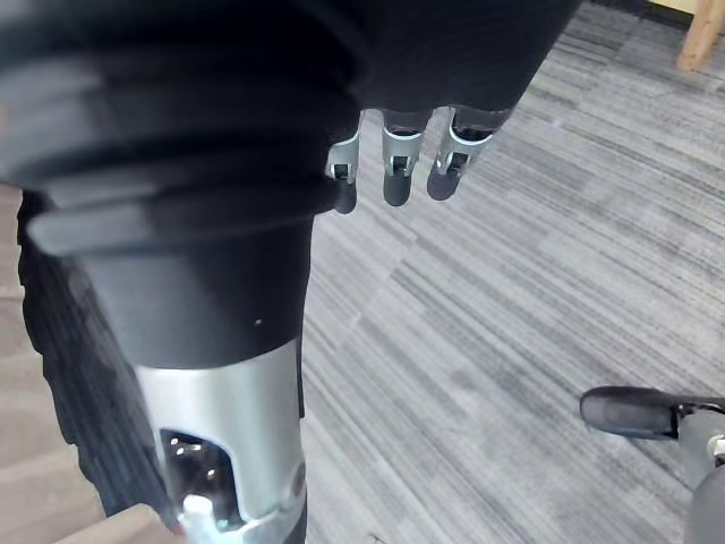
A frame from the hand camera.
Question: Looking at this photo, what's the depth of pixel 305,195?
[a] 11 cm
[b] 6 cm
[c] 20 cm
Answer: b

Question: Answer this for the image: pixel 619,364 closer to the camera than pixel 380,52?
[a] No
[b] Yes
Answer: a

Question: what is distance of pixel 239,255 to the camera
[a] 6 cm
[b] 10 cm
[c] 18 cm
Answer: a

Question: Tell me the distance from the camera to pixel 632,115.
[a] 88 cm
[b] 55 cm
Answer: b

Question: How far away does pixel 232,337 sit from the point where this was shot?
[a] 3 cm
[b] 9 cm
[c] 6 cm
[d] 4 cm
Answer: c

